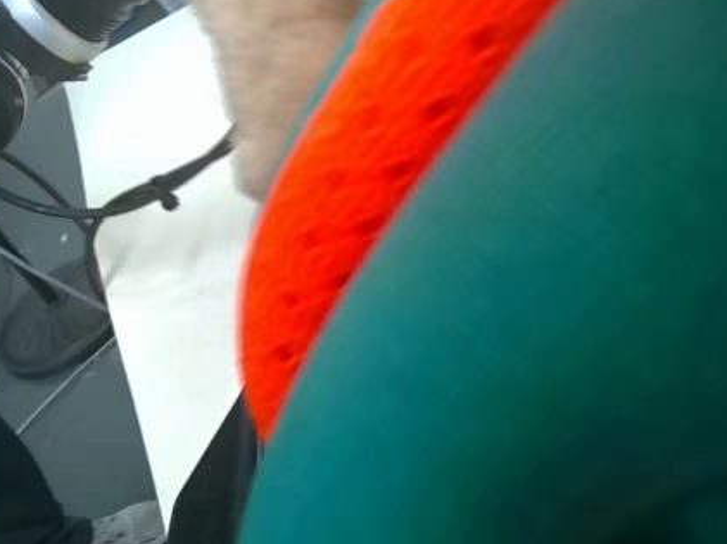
What distance is the spot at pixel (121, 289) from the camera at?
A: 4.8 inches
B: 26.9 inches
C: 15.1 inches
D: 8.5 inches
Answer:
C
At what distance from the camera does the spot at pixel (123, 290) appear?
A: 26.4 inches
B: 15.1 inches
Answer:
B
Could you tell me how far apart the spot at pixel (382, 392) and the spot at pixel (114, 309) really are?
A: 13.8 inches
B: 7.6 inches
C: 4.2 inches
D: 2.3 inches
Answer:
A
I want to know how far the spot at pixel (26, 69) is from the camera.
A: 15.2 inches
B: 10.4 inches
Answer:
B
State how much farther from the camera the spot at pixel (170, 392) is than the spot at pixel (382, 392).
A: 15.3 inches
B: 6.7 inches
C: 10.1 inches
Answer:
C
Can you measure the spot at pixel (26, 69) to the spot at pixel (121, 289)?
A: 5.9 inches
B: 15.2 inches
C: 24.4 inches
D: 9.5 inches
Answer:
A
